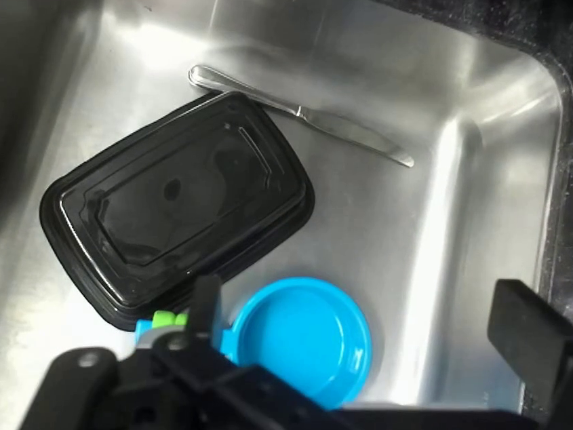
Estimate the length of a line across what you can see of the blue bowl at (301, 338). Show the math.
True size ≈ 11.6 cm
Edge pixels: (245, 304), (370, 366)
Size in pixels = sqrt((370 - 245)^2 + (366 - 304)^2) = 140 px
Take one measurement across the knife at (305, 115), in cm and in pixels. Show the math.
True size ≈ 21.8 cm
Edge pixels: (189, 71), (409, 154)
Size in pixels = sqrt((409 - 189)^2 + (154 - 71)^2) = 235 px
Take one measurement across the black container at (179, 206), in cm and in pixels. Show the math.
True size ≈ 20.6 cm
Edge pixels: (66, 272), (288, 144)
Size in pixels = sqrt((288 - 66)^2 + (272 - 144)^2) = 256 px
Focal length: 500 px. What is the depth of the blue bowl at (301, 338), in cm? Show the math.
Depth = focal length * true size / size in pixels = 500 * 11.6 / 140 = 41.4 cm
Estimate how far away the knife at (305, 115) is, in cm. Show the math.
Depth = focal length * true size / size in pixels = 500 * 21.8 / 235 = 46.4 cm
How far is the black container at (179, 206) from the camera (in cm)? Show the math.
Depth = focal length * true size / size in pixels = 500 * 20.6 / 256 = 40.2 cm
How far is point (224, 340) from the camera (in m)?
0.386
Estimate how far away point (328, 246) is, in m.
0.455
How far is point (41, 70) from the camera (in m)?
0.404
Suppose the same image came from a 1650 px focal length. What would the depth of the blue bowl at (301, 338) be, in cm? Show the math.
Depth = focal length * true size / size in pixels = 1650 * 11.6 / 140 = 136.7 cm
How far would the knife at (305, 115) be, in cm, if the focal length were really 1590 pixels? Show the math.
Depth = focal length * true size / size in pixels = 1590 * 21.8 / 235 = 147.5 cm
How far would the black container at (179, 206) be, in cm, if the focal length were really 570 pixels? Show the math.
Depth = focal length * true size / size in pixels = 570 * 20.6 / 256 = 45.9 cm
